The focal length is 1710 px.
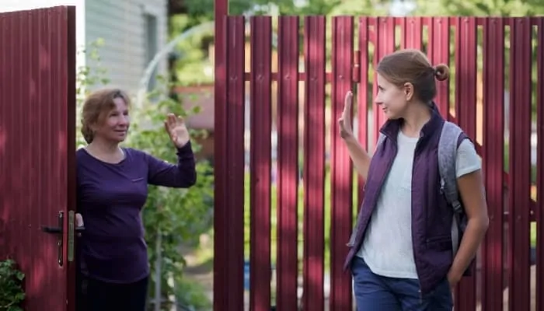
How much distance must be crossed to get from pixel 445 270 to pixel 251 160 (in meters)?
2.64

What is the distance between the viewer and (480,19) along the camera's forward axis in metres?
9.45

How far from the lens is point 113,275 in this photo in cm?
899

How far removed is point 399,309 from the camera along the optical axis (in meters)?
7.27

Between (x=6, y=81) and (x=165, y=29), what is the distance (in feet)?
56.9

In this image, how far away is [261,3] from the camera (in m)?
32.2

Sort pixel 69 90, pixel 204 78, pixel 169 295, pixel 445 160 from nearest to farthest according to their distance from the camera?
pixel 445 160 → pixel 69 90 → pixel 169 295 → pixel 204 78

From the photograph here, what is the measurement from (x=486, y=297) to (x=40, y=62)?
9.25 feet

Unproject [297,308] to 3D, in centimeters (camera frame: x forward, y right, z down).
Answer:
(971, 14, 87)

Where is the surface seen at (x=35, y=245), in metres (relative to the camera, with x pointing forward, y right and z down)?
(9.04, -1.25, 0.47)

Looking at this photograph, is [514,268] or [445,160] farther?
[514,268]

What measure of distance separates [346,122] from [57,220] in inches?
66.5

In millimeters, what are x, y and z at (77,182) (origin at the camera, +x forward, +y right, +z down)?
(8876, -1009, 139)

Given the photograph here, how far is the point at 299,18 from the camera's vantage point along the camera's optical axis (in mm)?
9521

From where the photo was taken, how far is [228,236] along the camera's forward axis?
962 cm

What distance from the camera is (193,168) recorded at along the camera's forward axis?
9474mm

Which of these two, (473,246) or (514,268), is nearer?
(473,246)

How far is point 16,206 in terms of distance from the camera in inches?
367

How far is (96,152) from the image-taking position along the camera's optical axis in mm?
9128

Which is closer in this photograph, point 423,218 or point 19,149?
point 423,218

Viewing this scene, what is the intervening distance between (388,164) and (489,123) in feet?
7.75

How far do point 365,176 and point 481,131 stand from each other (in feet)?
6.25

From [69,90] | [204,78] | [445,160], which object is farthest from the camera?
[204,78]
